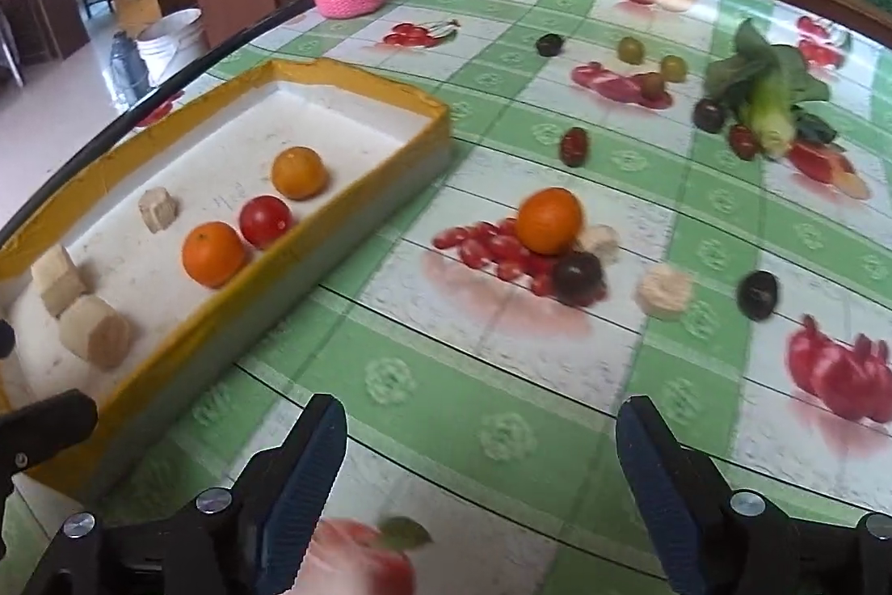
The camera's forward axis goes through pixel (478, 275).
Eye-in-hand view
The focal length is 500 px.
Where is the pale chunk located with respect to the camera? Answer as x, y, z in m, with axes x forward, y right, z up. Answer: (0.230, 0.092, -0.009)
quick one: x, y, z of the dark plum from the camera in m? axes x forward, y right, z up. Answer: (0.229, 0.048, -0.001)
